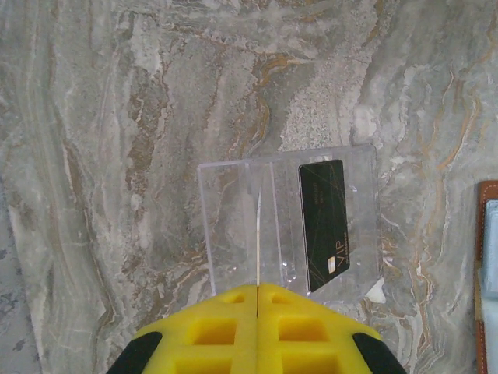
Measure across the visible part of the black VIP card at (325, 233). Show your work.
True size ≈ 8.5 cm
Edge pixels: (320, 163), (329, 281)
Size in pixels = √((329 - 320)² + (281 - 163)²) = 118 px
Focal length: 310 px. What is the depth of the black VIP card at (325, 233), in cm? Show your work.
Depth = focal length · true size / size in pixels = 310 · 8.5 / 118 = 22.3 cm
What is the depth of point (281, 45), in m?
0.241
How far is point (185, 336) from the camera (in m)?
0.064
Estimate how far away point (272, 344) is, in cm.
5.9
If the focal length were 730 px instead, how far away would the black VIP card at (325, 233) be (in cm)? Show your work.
Depth = focal length · true size / size in pixels = 730 · 8.5 / 118 = 52.6 cm
